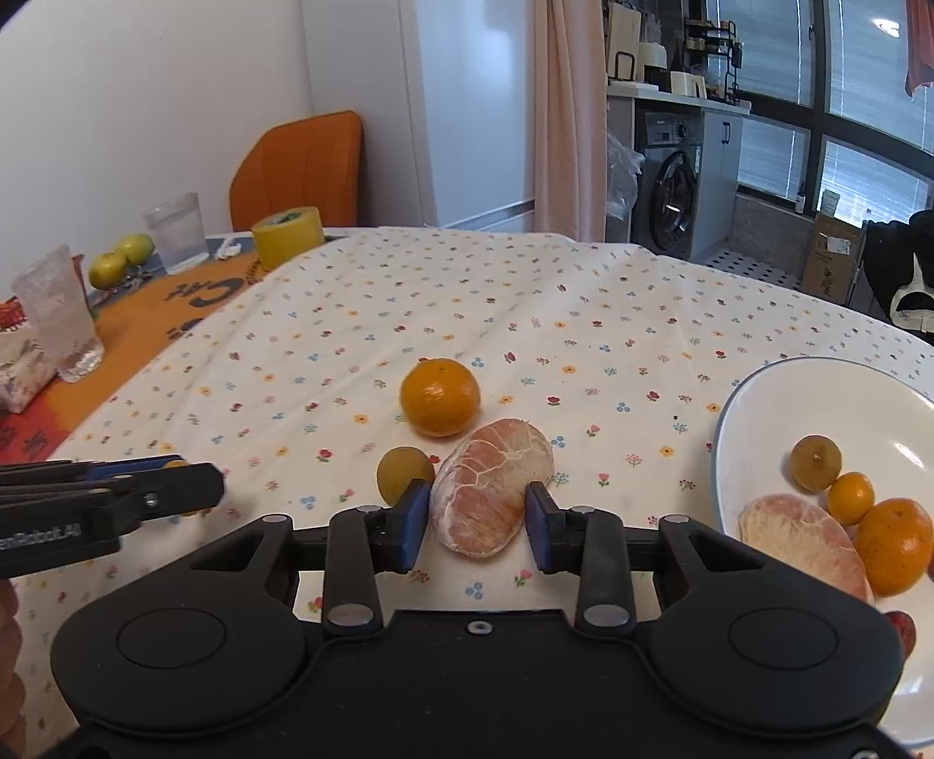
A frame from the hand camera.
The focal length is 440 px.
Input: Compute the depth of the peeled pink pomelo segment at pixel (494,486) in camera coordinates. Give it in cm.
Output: 13.7
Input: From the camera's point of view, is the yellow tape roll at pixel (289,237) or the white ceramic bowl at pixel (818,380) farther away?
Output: yellow tape roll
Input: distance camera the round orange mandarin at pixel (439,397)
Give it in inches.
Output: 7.9
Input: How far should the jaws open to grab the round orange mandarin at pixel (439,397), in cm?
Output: 4.0
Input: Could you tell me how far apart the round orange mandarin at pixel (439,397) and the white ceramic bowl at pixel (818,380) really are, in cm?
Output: 19.9
